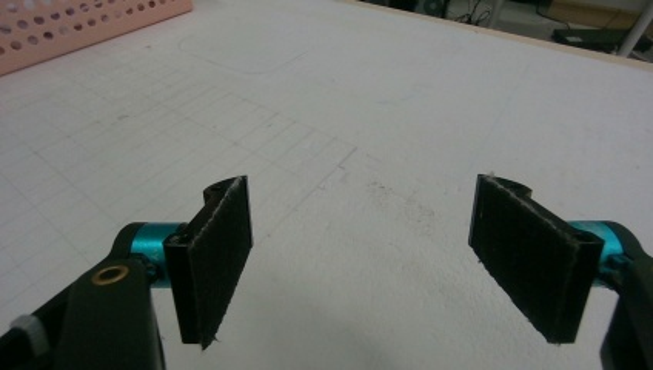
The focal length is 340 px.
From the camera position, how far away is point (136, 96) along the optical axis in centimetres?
30.5

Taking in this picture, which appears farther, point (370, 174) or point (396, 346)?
point (370, 174)

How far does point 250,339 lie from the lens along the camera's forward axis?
0.502 ft

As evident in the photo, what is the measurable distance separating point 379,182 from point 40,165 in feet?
0.797

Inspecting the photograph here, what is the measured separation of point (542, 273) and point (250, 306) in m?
0.131

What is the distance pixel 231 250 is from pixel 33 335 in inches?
1.65

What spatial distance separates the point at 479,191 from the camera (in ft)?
0.317

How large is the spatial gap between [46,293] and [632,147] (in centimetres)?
38.4

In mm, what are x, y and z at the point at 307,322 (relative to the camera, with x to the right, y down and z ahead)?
(-9, 65, 158)

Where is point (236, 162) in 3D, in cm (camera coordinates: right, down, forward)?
(-6.4, -1.6, 23.8)

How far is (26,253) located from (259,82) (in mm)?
216

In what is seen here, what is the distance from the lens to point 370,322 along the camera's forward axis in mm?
158

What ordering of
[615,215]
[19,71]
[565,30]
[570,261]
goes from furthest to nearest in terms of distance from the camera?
[565,30]
[19,71]
[615,215]
[570,261]

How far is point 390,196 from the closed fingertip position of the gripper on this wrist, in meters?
0.106

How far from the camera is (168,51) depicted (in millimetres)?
372

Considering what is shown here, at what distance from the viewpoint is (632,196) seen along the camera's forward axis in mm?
210

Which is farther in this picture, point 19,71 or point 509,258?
point 19,71

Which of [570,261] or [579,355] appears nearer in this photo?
[570,261]

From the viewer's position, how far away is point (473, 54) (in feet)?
1.152

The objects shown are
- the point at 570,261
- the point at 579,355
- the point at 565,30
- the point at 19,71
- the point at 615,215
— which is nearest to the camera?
the point at 570,261

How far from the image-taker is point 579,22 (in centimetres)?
189.9

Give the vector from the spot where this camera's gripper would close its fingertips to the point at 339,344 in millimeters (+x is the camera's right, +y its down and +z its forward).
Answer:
(-3, 66, 39)

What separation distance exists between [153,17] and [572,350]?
0.519 metres

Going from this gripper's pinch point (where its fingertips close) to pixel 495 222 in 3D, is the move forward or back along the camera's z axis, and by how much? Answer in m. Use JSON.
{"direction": "back", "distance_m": 0.022}

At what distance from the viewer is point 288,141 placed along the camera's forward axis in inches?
10.00

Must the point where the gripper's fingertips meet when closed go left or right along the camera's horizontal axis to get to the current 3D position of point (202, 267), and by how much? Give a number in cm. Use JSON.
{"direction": "left", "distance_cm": 3.6}

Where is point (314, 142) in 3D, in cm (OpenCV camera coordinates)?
(-0.8, -3.1, 25.2)
